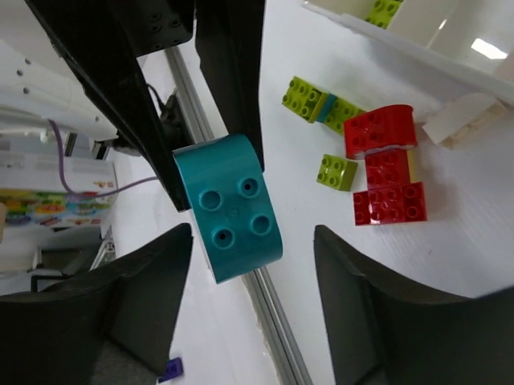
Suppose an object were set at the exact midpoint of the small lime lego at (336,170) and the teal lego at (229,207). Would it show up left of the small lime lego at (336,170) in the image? yes
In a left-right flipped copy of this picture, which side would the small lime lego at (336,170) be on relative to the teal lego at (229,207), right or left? left
